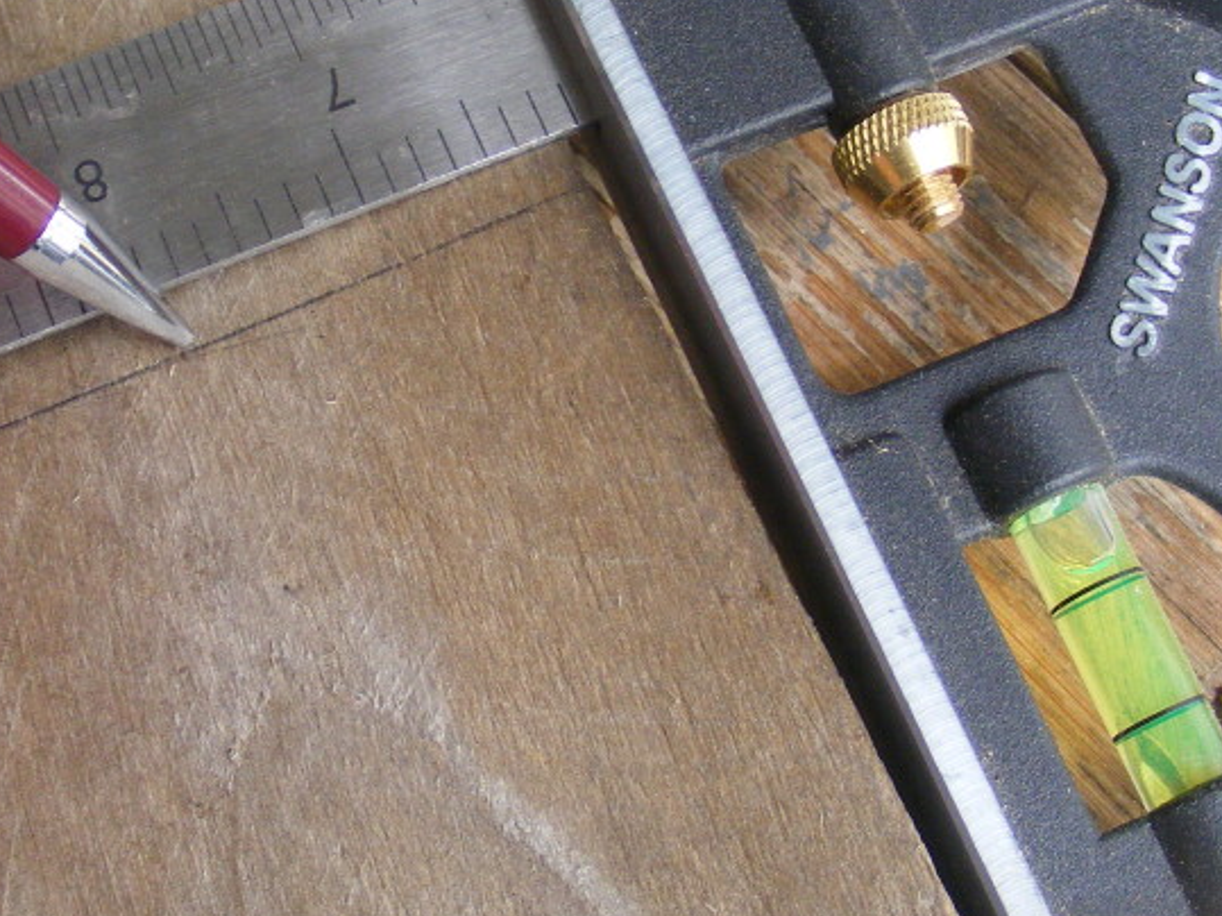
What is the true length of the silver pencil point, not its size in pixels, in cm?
roughly 1.8 cm
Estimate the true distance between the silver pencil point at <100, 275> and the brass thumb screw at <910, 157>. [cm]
roughly 8.0 cm
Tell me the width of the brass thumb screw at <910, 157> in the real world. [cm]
roughly 1.4 cm
